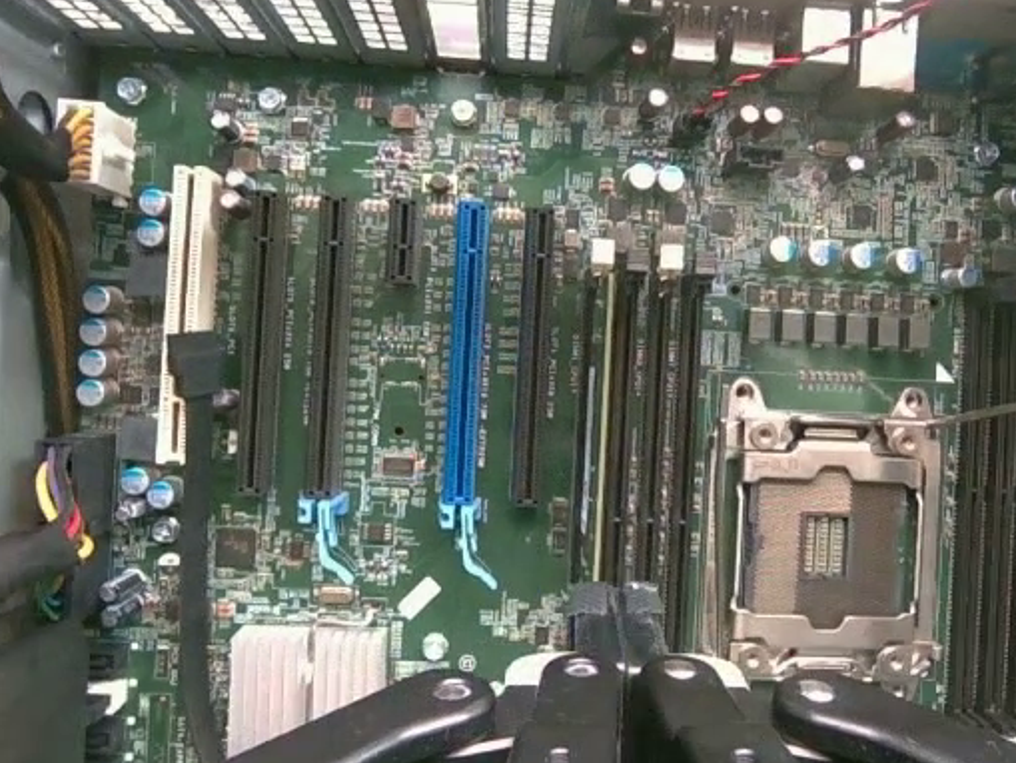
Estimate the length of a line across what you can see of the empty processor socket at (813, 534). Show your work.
True size ≈ 6.7 cm
Opposite edges: (738, 533), (939, 537)
Size in the image = √((939 - 738)² + (537 - 533)²) = 201 px
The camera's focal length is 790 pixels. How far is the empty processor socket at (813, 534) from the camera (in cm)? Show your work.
Distance from the camera = focal length · true size / size in the image = 790 · 6.7 / 201 = 26.3 cm
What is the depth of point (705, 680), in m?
0.108
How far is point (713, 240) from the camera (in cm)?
25.0
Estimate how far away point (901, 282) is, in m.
0.254
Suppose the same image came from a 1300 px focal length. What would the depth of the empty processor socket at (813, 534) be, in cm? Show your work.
Distance from the camera = focal length · true size / size in the image = 1300 · 6.7 / 201 = 43.3 cm
